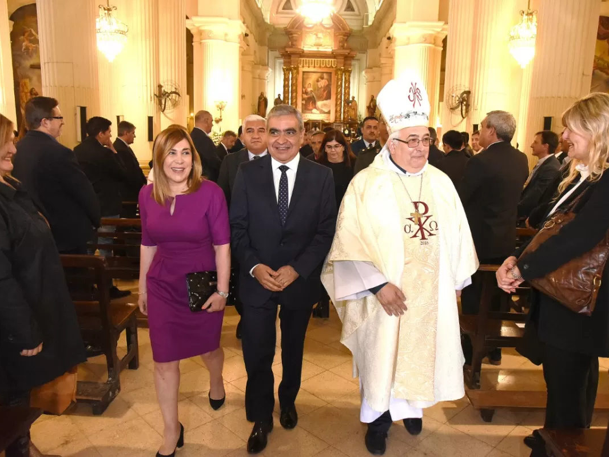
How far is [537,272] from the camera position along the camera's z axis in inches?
79.9

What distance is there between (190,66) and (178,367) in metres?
21.9

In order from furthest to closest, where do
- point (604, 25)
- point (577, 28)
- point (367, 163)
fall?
point (604, 25)
point (577, 28)
point (367, 163)

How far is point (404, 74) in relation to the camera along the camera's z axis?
2.55 metres

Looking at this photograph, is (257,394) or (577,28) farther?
(577,28)

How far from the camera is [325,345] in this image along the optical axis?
13.8ft

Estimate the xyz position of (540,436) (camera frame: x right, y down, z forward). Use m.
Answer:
(1.09, 0.96, 2.17)

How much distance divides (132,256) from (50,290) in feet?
9.13

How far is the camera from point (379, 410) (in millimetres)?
2490

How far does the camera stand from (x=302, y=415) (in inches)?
121

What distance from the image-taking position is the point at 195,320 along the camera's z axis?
2.60 metres

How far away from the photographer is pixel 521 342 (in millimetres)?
2445

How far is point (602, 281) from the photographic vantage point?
78.4 inches

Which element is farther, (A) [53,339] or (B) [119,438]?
(B) [119,438]

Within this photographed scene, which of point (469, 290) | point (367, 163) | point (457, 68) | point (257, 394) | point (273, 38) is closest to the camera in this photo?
point (257, 394)

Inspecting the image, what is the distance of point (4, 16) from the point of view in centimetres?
1171

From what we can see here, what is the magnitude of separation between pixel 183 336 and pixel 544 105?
7393 mm

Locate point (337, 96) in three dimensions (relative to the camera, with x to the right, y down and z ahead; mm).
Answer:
(1772, -7040, 25218)

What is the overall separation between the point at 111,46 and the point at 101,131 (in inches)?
264

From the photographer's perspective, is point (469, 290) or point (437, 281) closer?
point (437, 281)

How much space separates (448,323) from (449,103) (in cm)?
992

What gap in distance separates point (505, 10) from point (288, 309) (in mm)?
10631

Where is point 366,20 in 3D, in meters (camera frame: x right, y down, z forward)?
(3.60, -12.07, 27.48)
